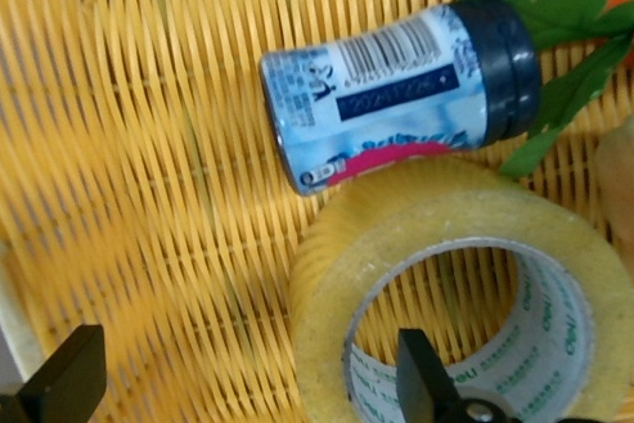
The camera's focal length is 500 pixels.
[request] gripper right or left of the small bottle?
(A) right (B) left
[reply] (B) left
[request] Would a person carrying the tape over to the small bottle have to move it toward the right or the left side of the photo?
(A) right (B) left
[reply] (B) left
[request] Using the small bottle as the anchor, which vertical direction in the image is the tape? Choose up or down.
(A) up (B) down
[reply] (B) down
